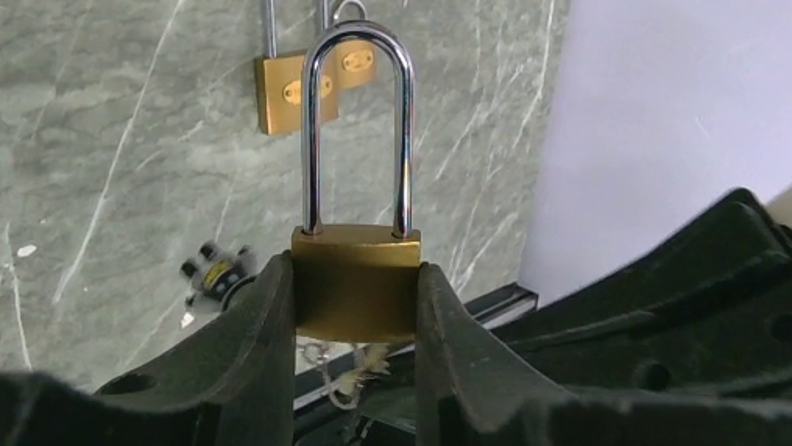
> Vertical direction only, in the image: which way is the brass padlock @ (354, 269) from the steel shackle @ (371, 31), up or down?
down
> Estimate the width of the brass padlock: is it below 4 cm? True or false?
true
